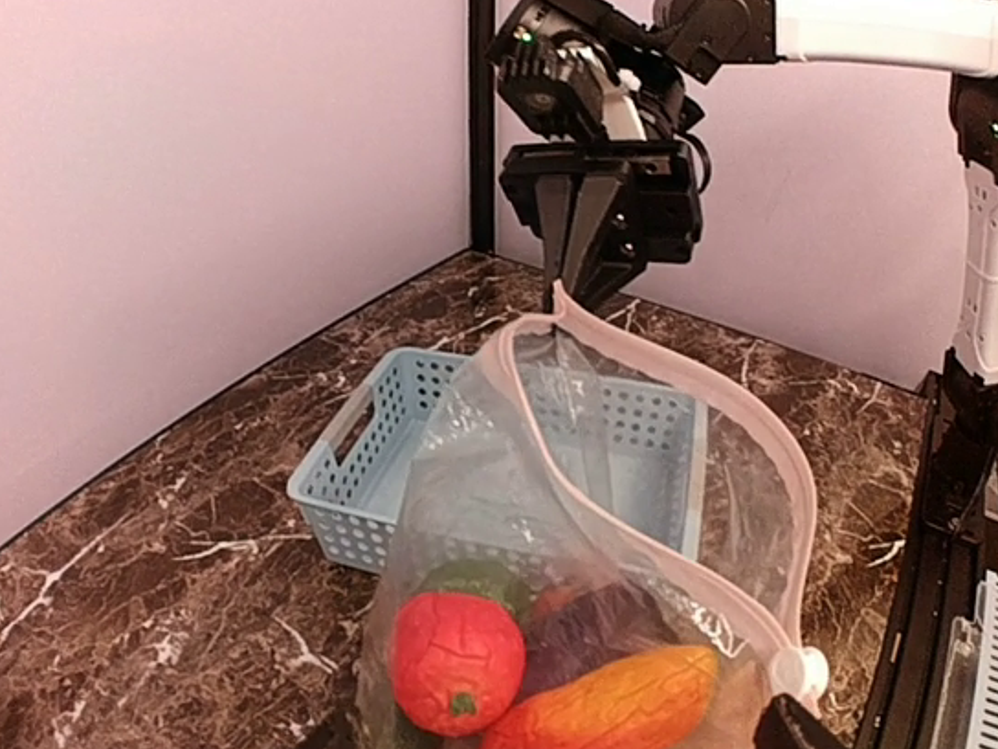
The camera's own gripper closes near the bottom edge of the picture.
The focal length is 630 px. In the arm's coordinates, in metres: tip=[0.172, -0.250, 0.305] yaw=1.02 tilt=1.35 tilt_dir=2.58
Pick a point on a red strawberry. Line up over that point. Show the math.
Red strawberry: at (455, 659)
Going straight down, the gripper lands: below the image
Gap right in the image ≈ -0.035 m
Gap up in the image ≈ 0.083 m
Image right, in the arm's axes = (cos(yaw), sin(yaw)) = (cos(1.02), sin(1.02)) = (0.523, 0.852)
Image up, in the arm's axes = (-sin(yaw), cos(yaw)) = (-0.852, 0.523)
Move = gap right × image right + gap up × image up = -0.035 × (0.523, 0.852) + 0.083 × (-0.852, 0.523) = (-0.089, 0.014) m
Target = tip + move = (0.172, -0.250) + (-0.089, 0.014) = (0.083, -0.236) m
Length of the move = √((-0.089)² + 0.014²) = 0.090 m
Lined up already (within 0.02 m)? 0.090 ≥ 0.02, so no
